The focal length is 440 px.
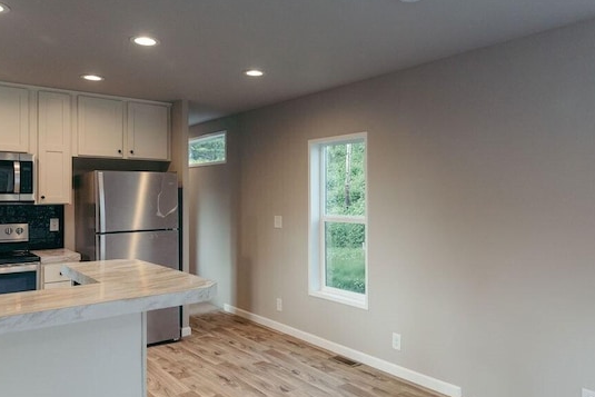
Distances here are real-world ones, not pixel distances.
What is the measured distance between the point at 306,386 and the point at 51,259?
232 cm

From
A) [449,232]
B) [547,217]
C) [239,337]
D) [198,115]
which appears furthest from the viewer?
[198,115]

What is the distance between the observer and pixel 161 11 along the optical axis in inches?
93.4

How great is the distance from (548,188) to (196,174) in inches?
179

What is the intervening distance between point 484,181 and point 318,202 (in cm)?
176

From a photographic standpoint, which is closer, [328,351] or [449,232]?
[449,232]

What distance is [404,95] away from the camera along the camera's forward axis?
3446 mm

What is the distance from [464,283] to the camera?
3.04 metres

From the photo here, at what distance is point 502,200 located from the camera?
2839 mm

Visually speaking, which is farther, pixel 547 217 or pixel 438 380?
pixel 438 380

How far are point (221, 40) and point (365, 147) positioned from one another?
1.54 meters

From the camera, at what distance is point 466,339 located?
9.91 feet

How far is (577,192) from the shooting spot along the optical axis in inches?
98.0

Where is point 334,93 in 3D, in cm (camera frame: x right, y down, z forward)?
(34, -96, 407)

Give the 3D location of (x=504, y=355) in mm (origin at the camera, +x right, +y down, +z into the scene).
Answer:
(1318, 999, 2808)

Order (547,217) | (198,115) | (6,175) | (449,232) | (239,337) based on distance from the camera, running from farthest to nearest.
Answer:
(198,115)
(239,337)
(6,175)
(449,232)
(547,217)

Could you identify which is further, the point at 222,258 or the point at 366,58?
the point at 222,258

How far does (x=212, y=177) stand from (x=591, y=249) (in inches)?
170

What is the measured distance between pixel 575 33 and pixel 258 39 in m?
1.86

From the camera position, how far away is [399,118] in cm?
348

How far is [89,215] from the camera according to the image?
4.06 metres

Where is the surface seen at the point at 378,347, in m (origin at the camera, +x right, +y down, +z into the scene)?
(0.67, 1.23, 3.65)

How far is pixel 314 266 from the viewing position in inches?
171
